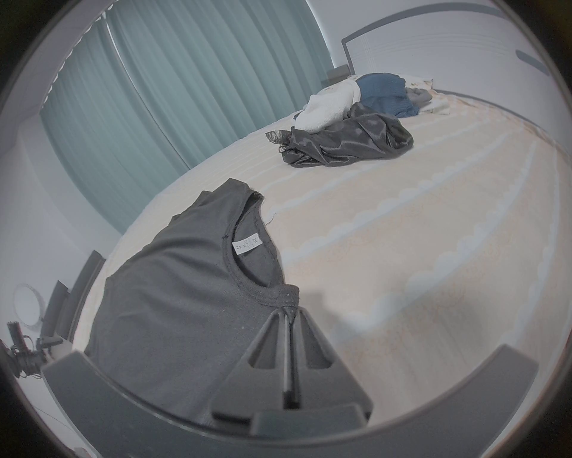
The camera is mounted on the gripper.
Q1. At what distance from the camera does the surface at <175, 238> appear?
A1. Roughly 21.3 cm.

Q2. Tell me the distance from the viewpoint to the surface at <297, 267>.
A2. Roughly 13.7 cm.

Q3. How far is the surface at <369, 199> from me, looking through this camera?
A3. Roughly 15.6 cm.

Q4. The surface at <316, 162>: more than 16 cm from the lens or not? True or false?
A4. True.

